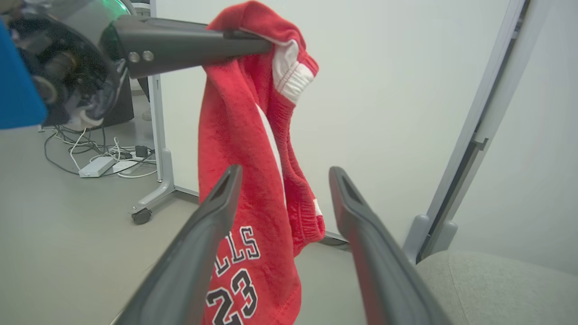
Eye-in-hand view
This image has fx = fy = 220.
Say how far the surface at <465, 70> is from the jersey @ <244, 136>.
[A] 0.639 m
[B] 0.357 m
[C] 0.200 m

A

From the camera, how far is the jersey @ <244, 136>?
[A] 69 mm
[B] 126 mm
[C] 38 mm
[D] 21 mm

B

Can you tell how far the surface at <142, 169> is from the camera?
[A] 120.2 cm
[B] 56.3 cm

A

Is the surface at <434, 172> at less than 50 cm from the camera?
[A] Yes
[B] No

B

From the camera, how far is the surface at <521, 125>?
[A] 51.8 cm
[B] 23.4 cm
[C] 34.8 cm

A

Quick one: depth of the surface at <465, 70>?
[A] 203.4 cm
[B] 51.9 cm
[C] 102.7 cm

B

